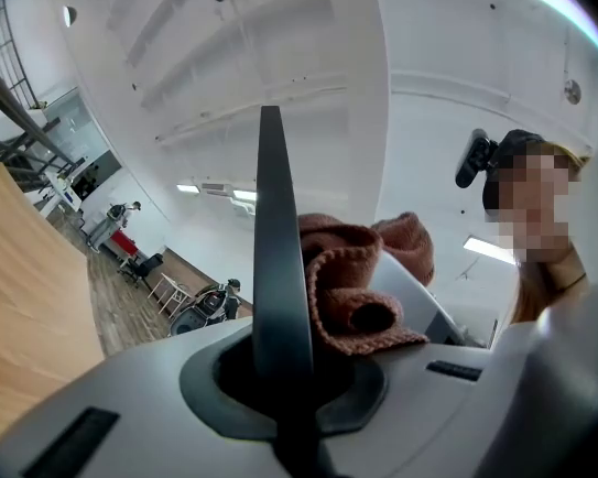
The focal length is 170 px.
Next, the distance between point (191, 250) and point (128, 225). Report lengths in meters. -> 2.29 meters
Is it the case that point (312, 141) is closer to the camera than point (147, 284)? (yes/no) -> Yes
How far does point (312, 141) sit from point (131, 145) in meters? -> 5.53 meters
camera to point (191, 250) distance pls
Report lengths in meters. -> 4.54 meters
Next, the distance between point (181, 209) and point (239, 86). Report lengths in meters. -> 4.97 meters
